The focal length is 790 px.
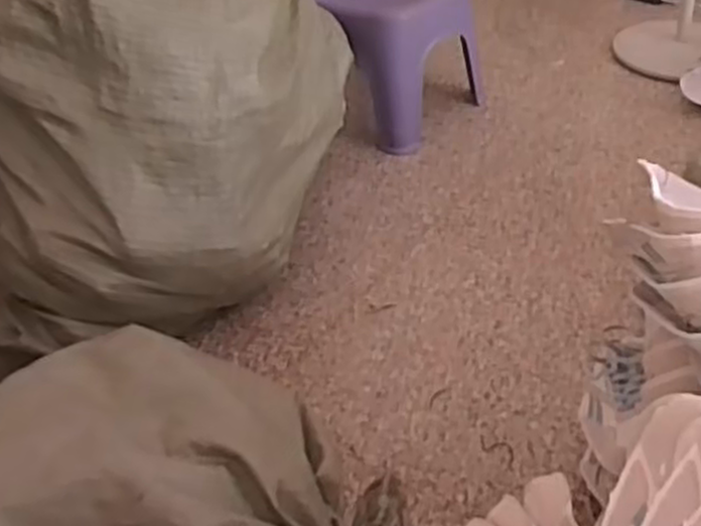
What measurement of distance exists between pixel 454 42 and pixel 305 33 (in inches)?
20.77

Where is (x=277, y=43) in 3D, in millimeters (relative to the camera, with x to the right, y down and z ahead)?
(-115, -347, 1247)

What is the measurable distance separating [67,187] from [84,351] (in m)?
0.300

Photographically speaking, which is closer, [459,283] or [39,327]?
[39,327]

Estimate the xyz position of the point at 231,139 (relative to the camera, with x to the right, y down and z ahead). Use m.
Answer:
(-0.168, -0.180, 1.162)

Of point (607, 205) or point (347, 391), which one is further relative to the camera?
point (607, 205)

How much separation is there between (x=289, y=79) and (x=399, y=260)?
1.231 feet

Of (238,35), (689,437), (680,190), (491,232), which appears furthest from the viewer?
(491,232)

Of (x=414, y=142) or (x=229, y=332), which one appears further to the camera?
(x=414, y=142)

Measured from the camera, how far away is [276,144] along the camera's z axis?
1242 millimetres

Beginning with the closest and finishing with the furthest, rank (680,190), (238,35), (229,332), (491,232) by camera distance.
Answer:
(680,190) < (238,35) < (229,332) < (491,232)

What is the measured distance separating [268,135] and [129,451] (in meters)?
0.524

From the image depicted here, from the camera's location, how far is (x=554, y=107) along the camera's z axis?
1.762 metres

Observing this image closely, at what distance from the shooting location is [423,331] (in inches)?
51.35

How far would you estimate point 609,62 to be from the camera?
1.868 m

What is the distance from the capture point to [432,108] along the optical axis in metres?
1.777

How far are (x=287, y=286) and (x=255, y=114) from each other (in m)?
0.336

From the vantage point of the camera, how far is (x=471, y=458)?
1.131m

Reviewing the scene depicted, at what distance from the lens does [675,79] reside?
1766 mm

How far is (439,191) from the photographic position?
155.2 cm

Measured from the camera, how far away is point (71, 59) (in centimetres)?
109.4

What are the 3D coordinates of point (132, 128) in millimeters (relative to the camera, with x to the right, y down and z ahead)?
(-290, -187, 1117)

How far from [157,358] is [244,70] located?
445mm
